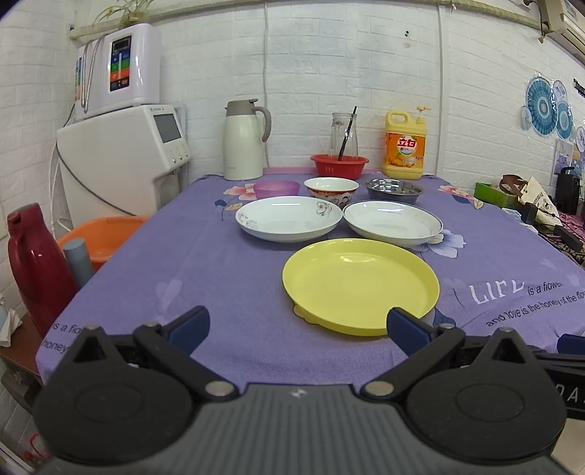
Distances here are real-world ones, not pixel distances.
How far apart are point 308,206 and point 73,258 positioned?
0.49 meters

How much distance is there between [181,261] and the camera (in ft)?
1.18

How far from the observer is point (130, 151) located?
2.130 ft

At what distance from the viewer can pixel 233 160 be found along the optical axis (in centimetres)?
79.3

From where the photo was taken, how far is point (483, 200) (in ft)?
3.12

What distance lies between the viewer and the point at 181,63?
0.74 meters

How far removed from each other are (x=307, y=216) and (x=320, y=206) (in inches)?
1.29

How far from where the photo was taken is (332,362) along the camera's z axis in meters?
0.21

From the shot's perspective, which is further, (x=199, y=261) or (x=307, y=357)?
(x=199, y=261)

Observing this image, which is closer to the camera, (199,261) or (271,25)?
(199,261)

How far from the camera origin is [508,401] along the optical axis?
0.04 metres

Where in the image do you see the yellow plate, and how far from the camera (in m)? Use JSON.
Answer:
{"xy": [360, 285], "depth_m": 0.313}

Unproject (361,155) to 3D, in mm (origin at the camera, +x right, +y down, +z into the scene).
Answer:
(218, -314, 935)

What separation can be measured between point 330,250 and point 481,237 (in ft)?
1.03

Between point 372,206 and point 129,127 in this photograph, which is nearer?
point 372,206

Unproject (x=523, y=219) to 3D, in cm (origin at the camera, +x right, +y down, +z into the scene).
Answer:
(73.5, -7.8, 67.8)

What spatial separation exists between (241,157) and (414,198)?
0.52m

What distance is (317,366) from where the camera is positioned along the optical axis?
0.679 feet
